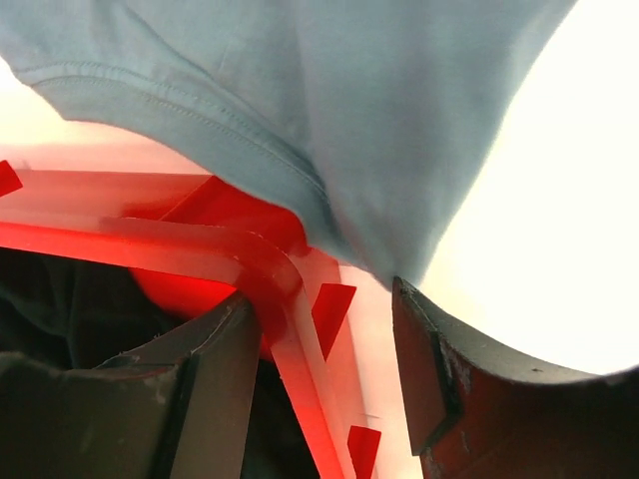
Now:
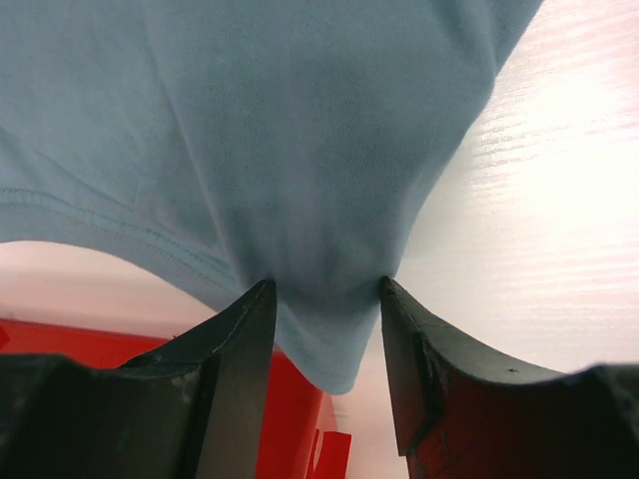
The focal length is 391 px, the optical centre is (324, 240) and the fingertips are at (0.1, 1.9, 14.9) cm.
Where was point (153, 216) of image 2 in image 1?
[234, 86]
